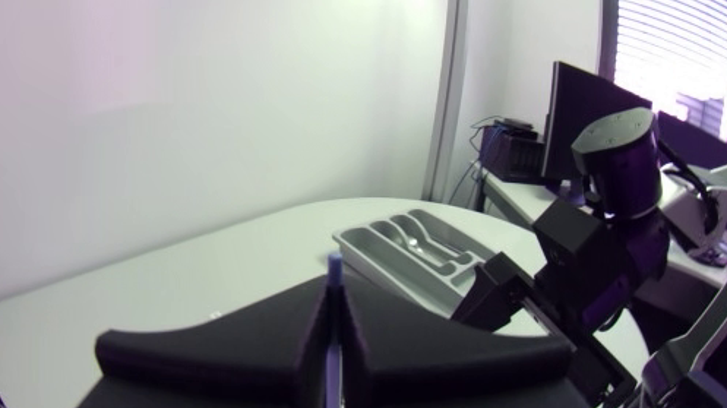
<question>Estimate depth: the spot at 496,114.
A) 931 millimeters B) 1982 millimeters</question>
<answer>B)</answer>
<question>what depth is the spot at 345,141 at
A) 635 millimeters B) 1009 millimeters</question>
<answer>B)</answer>
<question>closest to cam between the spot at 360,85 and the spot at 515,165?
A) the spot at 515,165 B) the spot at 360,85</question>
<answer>B)</answer>
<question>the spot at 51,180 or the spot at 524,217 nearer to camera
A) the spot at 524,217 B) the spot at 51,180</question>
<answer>B)</answer>
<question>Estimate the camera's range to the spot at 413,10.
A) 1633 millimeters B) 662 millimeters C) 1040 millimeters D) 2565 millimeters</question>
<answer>C)</answer>
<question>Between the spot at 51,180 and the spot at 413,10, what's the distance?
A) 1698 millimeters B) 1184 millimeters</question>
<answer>B)</answer>
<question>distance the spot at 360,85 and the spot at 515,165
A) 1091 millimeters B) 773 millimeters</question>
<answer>B)</answer>
